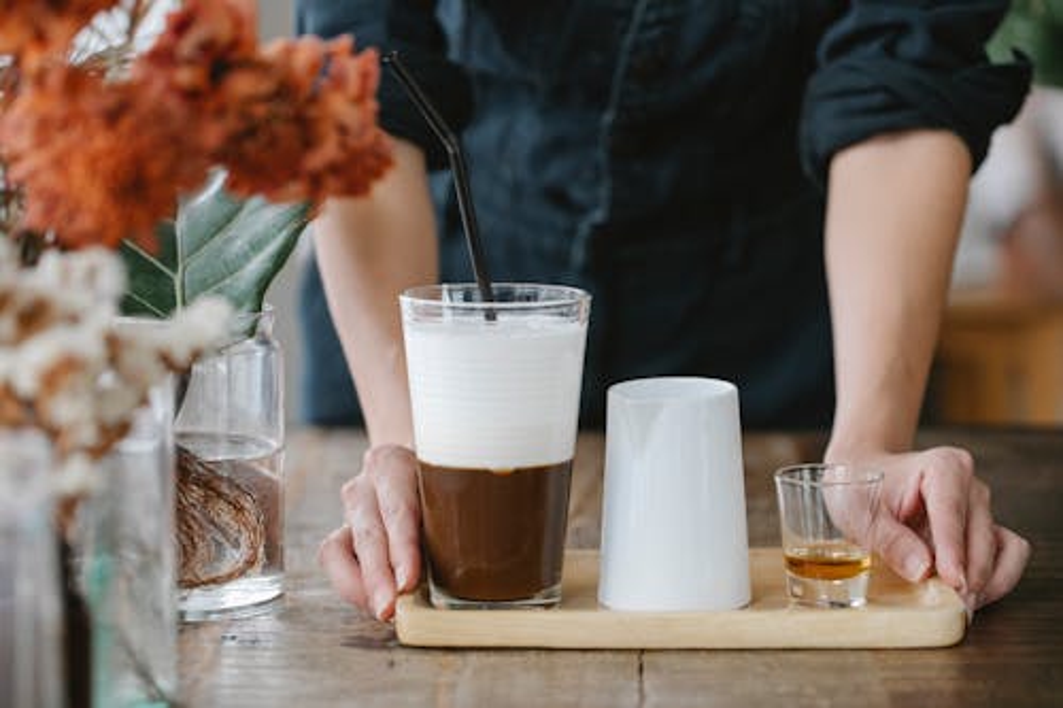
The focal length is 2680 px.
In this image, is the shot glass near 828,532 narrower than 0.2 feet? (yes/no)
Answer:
yes
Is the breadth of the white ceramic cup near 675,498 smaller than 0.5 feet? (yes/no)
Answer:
yes
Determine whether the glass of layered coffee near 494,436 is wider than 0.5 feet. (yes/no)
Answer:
no
